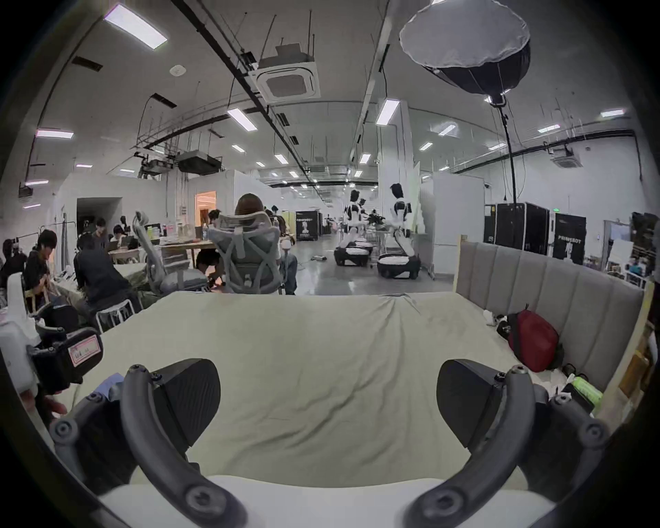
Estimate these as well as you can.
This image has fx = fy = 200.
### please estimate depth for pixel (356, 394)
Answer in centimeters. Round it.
44

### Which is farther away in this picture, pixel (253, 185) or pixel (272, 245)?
pixel (253, 185)

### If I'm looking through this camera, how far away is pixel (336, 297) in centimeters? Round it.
113

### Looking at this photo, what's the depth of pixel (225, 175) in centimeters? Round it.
598

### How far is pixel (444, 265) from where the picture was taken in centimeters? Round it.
293

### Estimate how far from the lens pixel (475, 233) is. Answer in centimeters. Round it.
270

